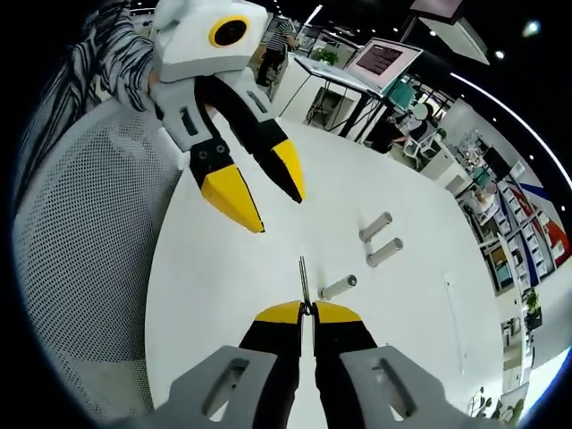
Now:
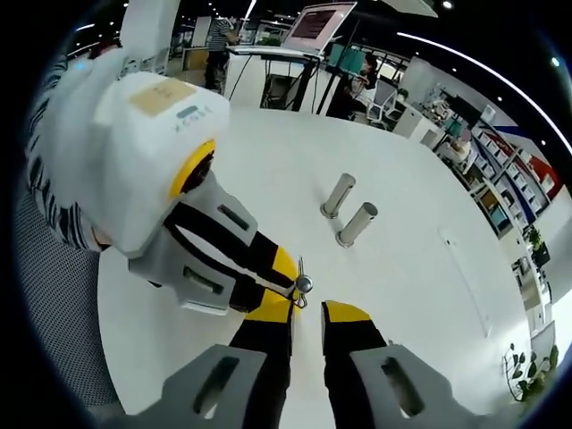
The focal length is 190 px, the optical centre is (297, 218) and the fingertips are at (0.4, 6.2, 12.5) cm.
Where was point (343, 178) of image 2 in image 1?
[384, 215]
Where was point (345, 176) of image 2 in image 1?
[385, 214]
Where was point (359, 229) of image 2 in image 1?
[386, 256]
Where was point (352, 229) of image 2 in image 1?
[380, 255]
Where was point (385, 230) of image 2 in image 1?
[403, 261]
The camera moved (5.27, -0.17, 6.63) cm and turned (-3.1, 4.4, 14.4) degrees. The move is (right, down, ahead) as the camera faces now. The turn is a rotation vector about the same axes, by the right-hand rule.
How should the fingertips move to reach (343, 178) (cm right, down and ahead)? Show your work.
In image 1: (384, 215)
Lens distortion: too large to triangulate
Depth: about 21.8 cm
Right of the camera: about 5.4 cm
Down from the camera: about -4.8 cm
Offset = (right, down, depth) - fingertips = (5.4, -4.8, 21.8) - (0.4, 6.2, 12.5) = (5.0, -11.0, 9.3) cm
Between the fingers? no
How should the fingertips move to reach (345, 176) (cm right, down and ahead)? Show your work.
In image 1: (385, 214)
Lens distortion: too large to triangulate
Depth: about 21.8 cm
Right of the camera: about 5.7 cm
Down from the camera: about -5.0 cm
Offset = (right, down, depth) - fingertips = (5.7, -5.0, 21.8) - (0.4, 6.2, 12.5) = (5.3, -11.2, 9.3) cm
Between the fingers? no
